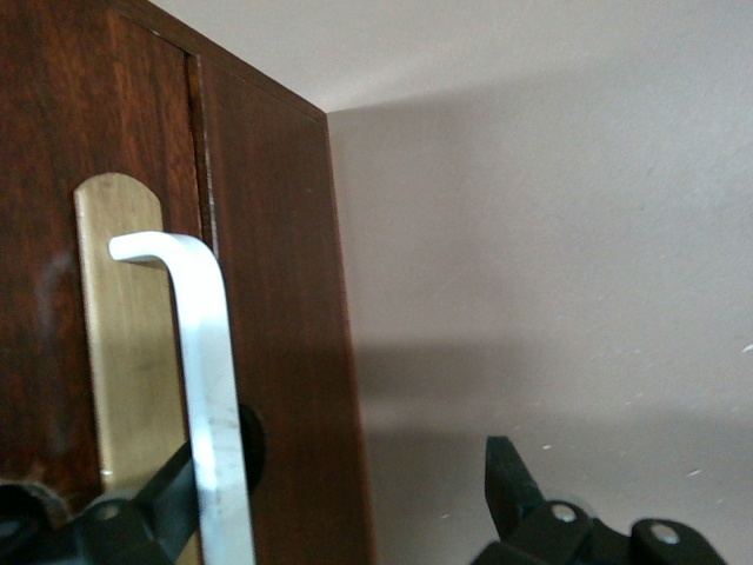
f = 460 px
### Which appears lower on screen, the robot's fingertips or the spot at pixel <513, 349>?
the robot's fingertips

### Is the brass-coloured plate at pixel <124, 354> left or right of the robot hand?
left

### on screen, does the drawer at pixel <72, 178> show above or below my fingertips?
above

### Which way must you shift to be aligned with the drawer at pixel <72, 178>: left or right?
left

